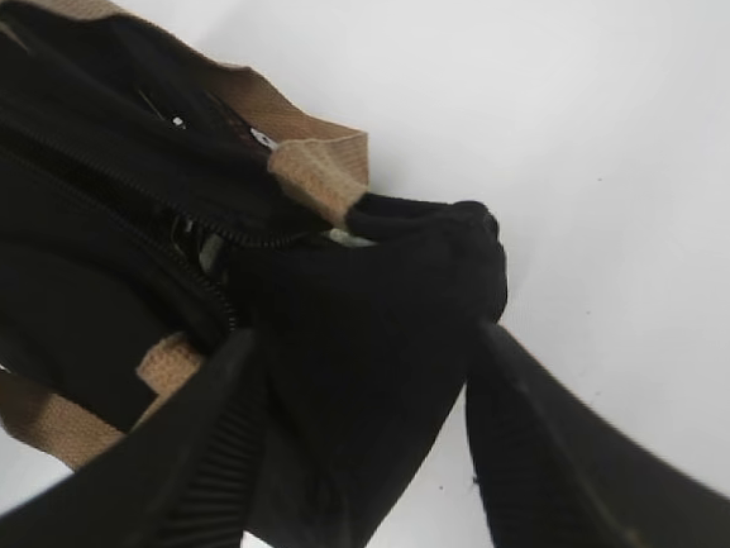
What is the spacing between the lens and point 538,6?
1.203ft

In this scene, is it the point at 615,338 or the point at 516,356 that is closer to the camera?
the point at 516,356

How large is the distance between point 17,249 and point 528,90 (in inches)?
11.08

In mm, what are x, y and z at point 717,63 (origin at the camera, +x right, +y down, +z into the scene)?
(202, -120, 351)

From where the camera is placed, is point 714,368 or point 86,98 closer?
point 86,98

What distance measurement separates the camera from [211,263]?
174 millimetres

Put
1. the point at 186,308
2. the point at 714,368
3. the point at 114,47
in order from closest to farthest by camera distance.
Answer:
the point at 186,308, the point at 114,47, the point at 714,368

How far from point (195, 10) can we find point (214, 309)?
29.2cm

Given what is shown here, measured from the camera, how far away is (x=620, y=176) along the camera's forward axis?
0.344 metres

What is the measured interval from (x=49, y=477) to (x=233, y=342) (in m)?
0.290

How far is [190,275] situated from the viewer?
0.164 metres

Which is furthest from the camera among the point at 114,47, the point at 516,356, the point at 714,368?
the point at 714,368

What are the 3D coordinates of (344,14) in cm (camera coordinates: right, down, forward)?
(-1.2, -16.0, 37.7)

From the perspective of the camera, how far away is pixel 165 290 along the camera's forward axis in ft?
0.549

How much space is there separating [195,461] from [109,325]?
13.0cm

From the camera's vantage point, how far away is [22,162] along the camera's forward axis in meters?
0.171

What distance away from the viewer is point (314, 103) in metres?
0.369

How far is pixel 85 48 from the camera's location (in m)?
0.204

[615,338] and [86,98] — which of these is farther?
[615,338]

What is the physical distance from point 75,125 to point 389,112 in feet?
0.713

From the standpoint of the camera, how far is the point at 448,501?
0.321 m

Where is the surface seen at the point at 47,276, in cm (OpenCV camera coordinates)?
(-9.4, 0.1, 18.7)

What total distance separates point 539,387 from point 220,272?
0.344ft
